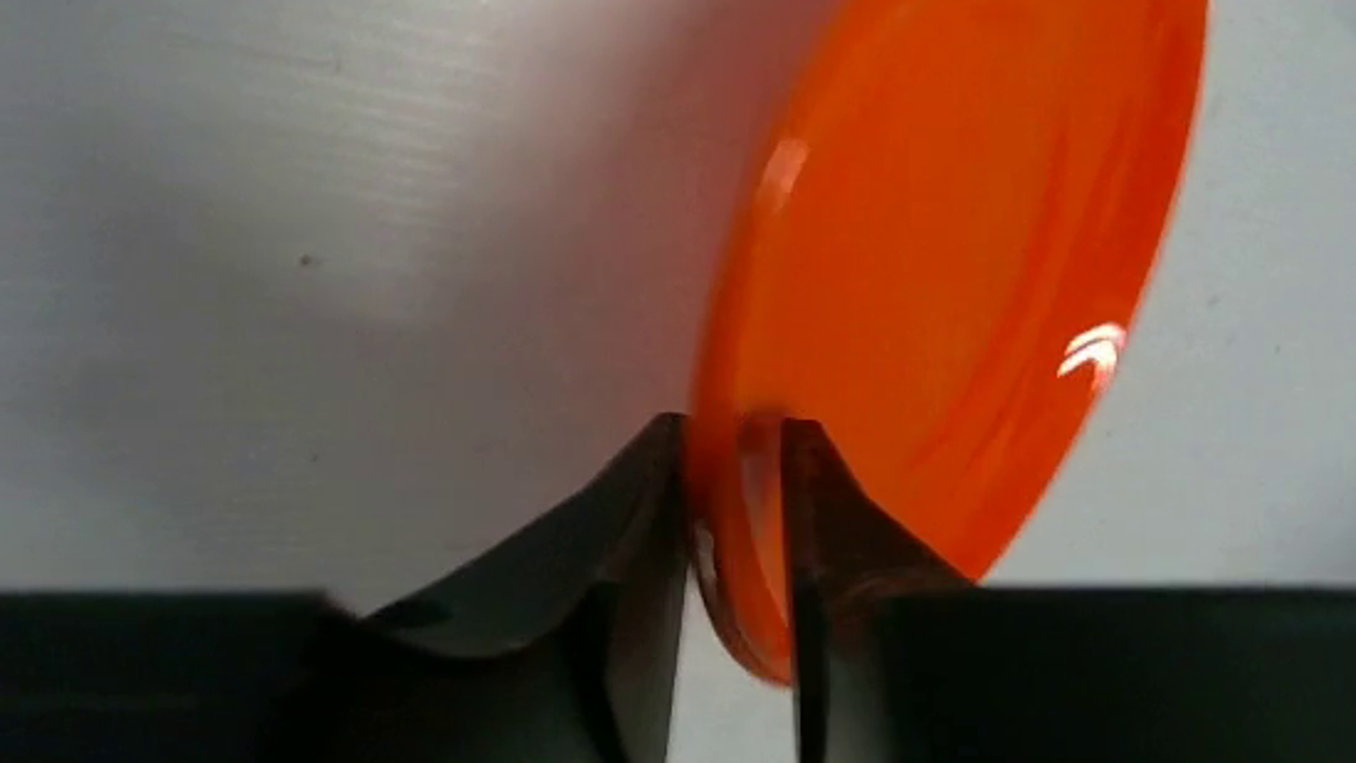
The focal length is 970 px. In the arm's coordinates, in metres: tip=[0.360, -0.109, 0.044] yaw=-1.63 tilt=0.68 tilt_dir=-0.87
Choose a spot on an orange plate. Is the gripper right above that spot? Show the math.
Orange plate: pixel (952, 216)
Spot straight below the gripper: (730, 433)
Gap right in the image ≈ 0.058 m
Gap up in the image ≈ 0.020 m
Image right, in the arm's axes = (cos(yaw), sin(yaw)) = (cos(-1.63), sin(-1.63)) = (-0.059, -0.998)
Image up, in the arm's axes = (-sin(yaw), cos(yaw)) = (0.998, -0.059)
Move = gap right × image right + gap up × image up = 0.058 × (-0.059, -0.998) + 0.020 × (0.998, -0.059) = (0.017, -0.059) m
New position = tip + move = (0.360, -0.109) + (0.017, -0.059) = (0.377, -0.168) m
Distance to move = √(0.017² + (-0.059)²) = 0.061 m
Lined up (within 0.02 m)? 0.061 ≥ 0.02, so no
